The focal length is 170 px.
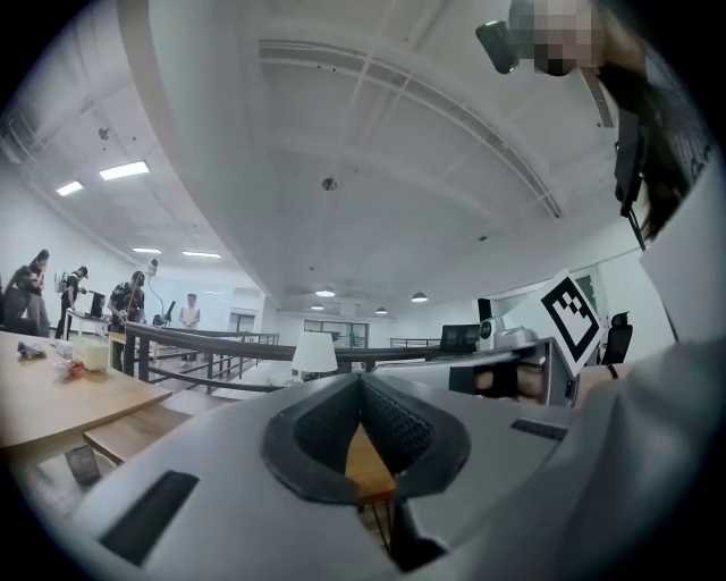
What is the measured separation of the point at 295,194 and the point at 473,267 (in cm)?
476.5

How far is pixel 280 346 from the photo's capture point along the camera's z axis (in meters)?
0.834

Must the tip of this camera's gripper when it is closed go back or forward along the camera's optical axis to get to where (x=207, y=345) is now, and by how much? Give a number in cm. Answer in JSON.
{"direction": "forward", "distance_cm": 57.5}

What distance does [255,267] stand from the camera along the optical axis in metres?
2.896

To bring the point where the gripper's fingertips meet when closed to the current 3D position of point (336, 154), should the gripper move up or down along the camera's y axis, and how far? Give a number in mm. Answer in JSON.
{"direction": "up", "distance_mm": 2009}

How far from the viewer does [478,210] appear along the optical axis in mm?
2778

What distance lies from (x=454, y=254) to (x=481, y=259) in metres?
0.864

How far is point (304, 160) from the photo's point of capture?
6.945 ft

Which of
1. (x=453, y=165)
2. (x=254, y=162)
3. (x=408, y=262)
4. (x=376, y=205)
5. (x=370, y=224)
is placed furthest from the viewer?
(x=408, y=262)

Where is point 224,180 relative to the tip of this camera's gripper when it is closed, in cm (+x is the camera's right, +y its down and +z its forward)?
(-144.1, -120.0, 121.3)

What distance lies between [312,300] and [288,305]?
3.515 feet

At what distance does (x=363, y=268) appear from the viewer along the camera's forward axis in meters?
4.692

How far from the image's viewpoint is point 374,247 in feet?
12.931

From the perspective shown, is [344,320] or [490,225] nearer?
[490,225]

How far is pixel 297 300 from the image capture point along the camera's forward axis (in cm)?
633.0

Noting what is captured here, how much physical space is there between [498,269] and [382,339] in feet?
15.920

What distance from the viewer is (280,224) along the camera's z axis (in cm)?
322.7

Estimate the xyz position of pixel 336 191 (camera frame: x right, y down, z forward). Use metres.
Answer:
(-0.418, -1.673, 2.635)

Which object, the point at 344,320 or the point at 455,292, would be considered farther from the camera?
the point at 344,320

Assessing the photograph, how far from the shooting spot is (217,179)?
1.212m

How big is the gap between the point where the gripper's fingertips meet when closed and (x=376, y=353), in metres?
0.935

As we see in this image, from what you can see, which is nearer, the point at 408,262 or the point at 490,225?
the point at 490,225

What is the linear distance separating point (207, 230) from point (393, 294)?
5.673m

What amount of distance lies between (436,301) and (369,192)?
474.8 cm

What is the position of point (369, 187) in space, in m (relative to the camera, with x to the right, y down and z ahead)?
(0.132, -1.701, 2.587)

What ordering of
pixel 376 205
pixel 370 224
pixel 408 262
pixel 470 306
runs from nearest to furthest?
pixel 376 205
pixel 370 224
pixel 408 262
pixel 470 306

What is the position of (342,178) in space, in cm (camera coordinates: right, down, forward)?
(-30.5, -177.8, 243.5)
